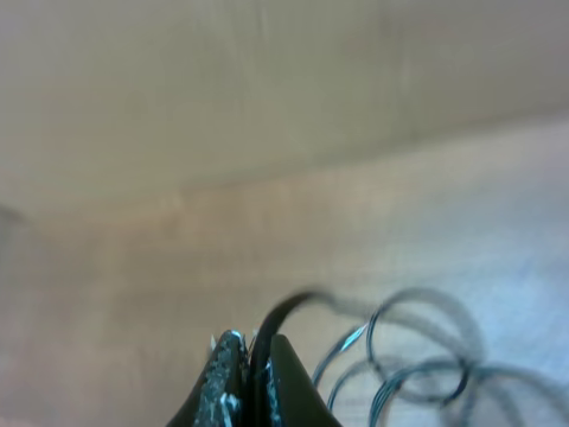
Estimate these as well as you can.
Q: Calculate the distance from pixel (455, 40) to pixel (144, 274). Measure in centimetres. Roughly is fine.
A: approx. 52 centimetres
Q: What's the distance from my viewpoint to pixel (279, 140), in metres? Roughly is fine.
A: approx. 0.49 metres
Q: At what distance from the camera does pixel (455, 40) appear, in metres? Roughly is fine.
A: approx. 0.34 metres
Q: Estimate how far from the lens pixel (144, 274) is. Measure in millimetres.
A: approx. 597 millimetres
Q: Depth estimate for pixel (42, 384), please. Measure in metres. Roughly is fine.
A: approx. 0.60 metres
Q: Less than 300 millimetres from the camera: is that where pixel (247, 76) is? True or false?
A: false
